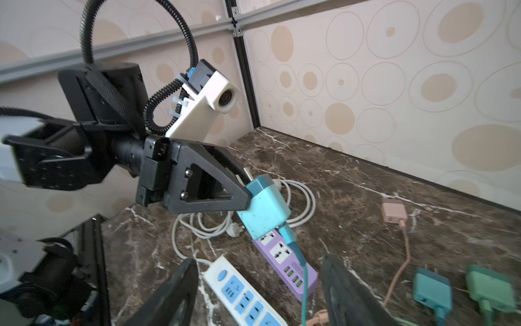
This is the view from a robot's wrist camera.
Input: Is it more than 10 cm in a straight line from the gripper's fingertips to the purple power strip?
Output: Yes.
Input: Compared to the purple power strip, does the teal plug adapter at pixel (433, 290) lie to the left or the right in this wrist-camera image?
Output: Right.
